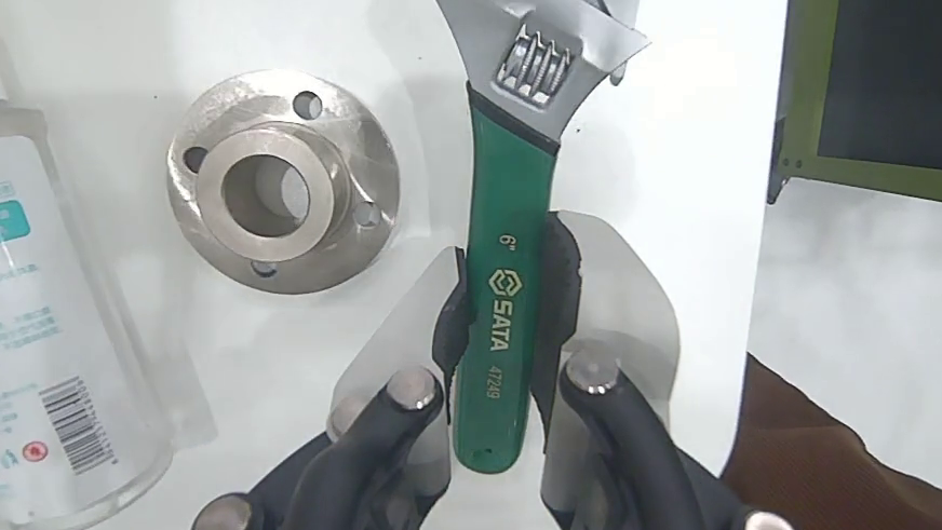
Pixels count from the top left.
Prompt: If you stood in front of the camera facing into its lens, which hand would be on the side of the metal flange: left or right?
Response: right

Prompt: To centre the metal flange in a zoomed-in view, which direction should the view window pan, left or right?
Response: left

